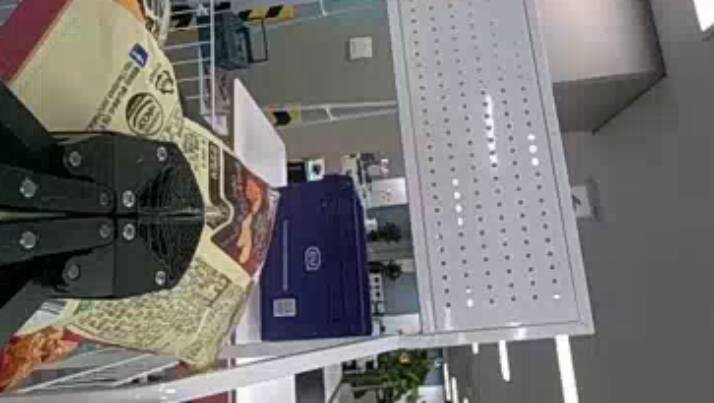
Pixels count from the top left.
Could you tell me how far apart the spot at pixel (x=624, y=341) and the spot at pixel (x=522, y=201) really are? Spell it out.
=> nine feet
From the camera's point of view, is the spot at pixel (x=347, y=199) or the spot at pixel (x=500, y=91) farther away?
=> the spot at pixel (x=347, y=199)
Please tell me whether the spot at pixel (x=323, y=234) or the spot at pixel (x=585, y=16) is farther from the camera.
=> the spot at pixel (x=585, y=16)
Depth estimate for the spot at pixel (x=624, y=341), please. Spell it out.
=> nine feet
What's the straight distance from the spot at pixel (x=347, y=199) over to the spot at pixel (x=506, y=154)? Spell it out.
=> three feet
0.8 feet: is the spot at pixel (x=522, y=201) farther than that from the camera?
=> yes
